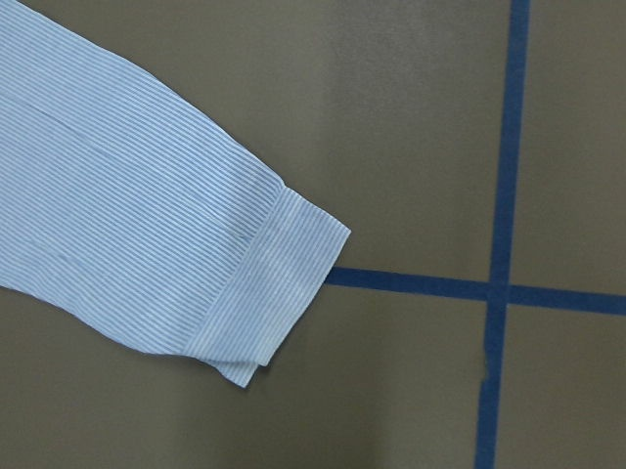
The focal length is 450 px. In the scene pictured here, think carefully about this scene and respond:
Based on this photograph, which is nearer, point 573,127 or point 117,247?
point 573,127

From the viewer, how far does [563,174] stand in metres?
0.234

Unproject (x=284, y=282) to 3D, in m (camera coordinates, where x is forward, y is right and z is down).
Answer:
(0.241, -0.016, 0.027)

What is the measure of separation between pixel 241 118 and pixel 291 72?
38mm

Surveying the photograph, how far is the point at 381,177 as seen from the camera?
24.3 cm

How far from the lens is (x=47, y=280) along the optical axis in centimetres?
25.8

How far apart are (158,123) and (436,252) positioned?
17.0 centimetres

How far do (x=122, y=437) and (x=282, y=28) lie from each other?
24.5cm

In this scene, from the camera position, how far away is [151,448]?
250 millimetres

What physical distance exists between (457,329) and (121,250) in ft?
0.619

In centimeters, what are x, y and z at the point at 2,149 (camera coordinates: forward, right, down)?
(26.6, -18.4, -5.0)

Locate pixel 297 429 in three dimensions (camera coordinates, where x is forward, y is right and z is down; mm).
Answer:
(242, -9, 105)

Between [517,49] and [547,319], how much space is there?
14.2 centimetres

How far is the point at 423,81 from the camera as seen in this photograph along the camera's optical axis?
0.798ft

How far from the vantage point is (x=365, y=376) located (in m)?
0.239

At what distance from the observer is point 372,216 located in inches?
9.54

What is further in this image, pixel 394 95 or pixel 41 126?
pixel 41 126

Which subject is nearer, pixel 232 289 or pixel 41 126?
pixel 232 289

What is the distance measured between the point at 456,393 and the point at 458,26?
0.194 m

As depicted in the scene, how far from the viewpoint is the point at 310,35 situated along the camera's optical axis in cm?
25.1

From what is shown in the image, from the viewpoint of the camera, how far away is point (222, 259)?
24.8 centimetres
